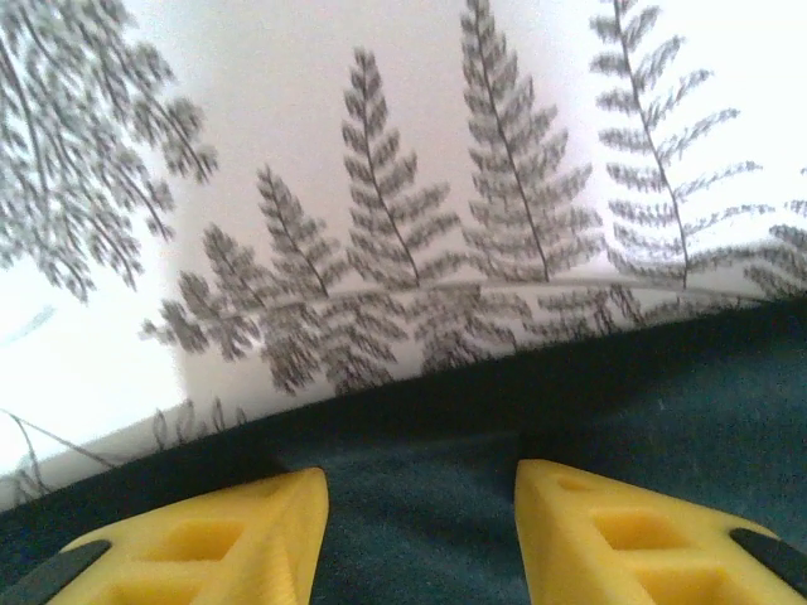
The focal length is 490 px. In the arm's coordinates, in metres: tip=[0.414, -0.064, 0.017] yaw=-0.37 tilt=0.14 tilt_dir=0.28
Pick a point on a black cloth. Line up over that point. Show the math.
Black cloth: at (685, 410)
Where the gripper would land: (415, 475)
Offset right in the image: about 0.051 m
Offset up in the image: about 0.012 m
Image right, in the arm's axes = (cos(yaw), sin(yaw)) = (cos(-0.37), sin(-0.37)) = (0.932, -0.362)
Image up, in the arm's axes = (-sin(yaw), cos(yaw)) = (0.362, 0.932)
Move = offset right * image right + offset up * image up = 0.051 * (0.932, -0.362) + 0.012 * (0.362, 0.932) = (0.052, -0.007) m
New position = tip + move = (0.414, -0.064) + (0.052, -0.007) = (0.466, -0.071) m
Distance to move = sqrt(0.052^2 + (-0.007)^2) = 0.052 m
Lined up before the move (within 0.02 m)? 0.052 >= 0.02, so no
